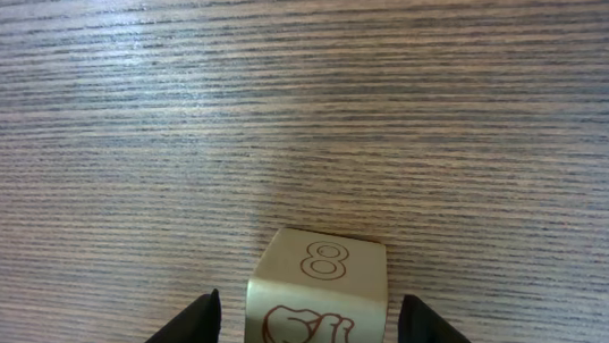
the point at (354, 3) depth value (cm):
9
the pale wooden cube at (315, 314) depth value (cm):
8
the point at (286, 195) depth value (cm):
10
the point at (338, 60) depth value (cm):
9
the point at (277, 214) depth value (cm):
11
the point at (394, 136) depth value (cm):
9
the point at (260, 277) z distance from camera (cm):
8
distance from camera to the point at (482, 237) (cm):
10
